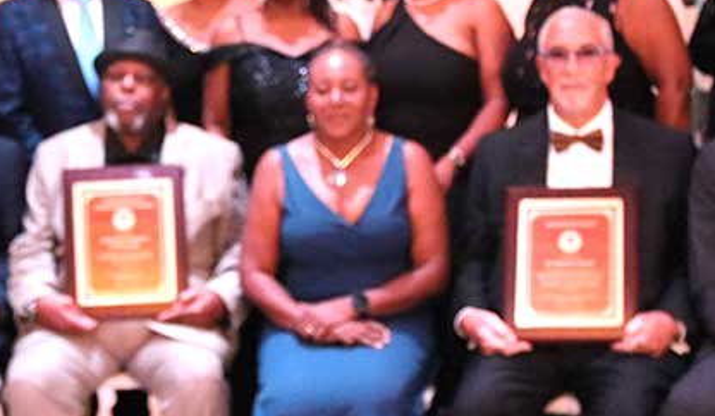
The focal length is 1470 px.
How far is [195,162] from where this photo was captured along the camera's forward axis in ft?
12.5

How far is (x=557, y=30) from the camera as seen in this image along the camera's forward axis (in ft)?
11.3

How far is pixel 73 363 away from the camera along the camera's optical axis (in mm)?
3636

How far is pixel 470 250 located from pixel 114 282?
2.93ft

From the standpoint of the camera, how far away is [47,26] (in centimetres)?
405

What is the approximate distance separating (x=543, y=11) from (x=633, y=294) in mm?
836

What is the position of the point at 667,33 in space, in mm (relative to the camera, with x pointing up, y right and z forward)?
(437, 777, 3692)

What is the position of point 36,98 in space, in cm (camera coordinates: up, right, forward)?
(30, -89, 408)

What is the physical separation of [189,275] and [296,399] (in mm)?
606

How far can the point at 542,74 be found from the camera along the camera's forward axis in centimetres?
350

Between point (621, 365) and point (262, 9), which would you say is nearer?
point (621, 365)

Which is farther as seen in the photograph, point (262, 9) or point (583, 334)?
point (262, 9)

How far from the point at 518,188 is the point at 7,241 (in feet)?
4.56

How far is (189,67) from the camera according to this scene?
414 centimetres

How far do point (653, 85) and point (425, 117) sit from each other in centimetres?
61

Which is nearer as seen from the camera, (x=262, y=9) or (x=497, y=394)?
(x=497, y=394)

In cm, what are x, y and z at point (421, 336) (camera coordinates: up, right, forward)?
(-31, 16, 359)

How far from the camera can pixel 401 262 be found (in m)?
3.62

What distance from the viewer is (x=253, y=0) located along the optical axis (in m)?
4.20

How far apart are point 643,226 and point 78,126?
5.16 feet

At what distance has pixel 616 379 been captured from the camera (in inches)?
132
